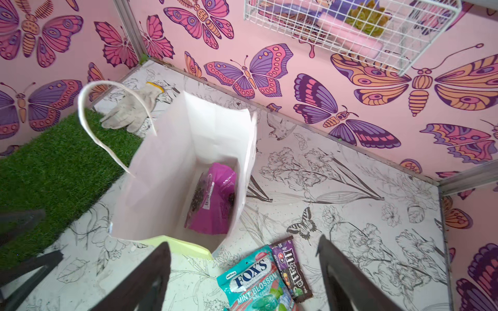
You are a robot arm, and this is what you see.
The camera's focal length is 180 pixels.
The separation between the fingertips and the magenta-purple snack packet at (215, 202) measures 9.7 inches.
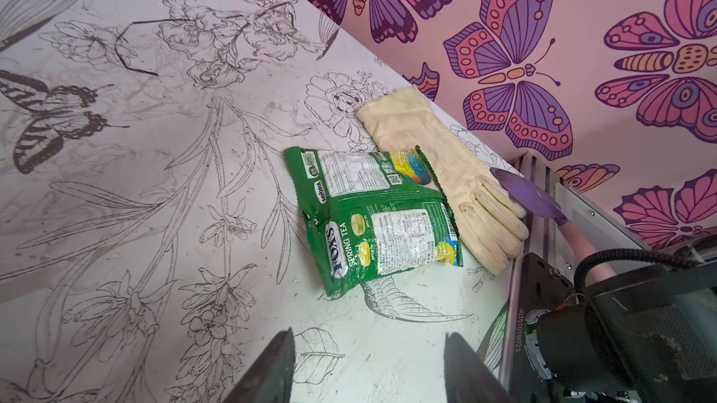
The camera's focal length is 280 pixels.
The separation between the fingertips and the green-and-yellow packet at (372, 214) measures 5.7 inches.
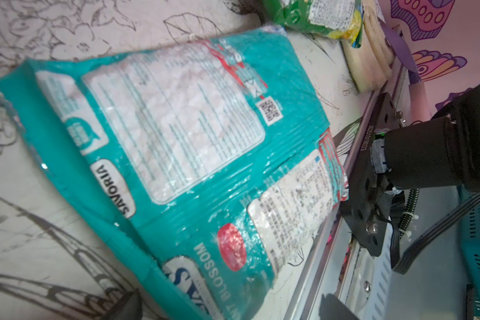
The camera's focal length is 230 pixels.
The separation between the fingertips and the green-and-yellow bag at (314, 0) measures 7.6 inches.
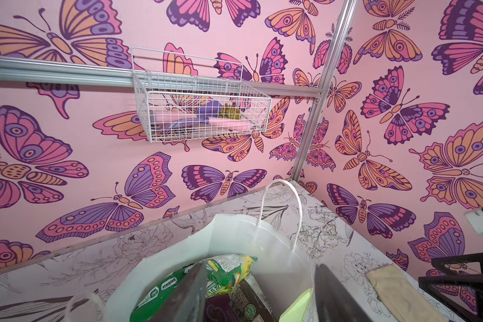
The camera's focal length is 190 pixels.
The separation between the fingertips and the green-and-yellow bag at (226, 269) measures 7.7 inches.
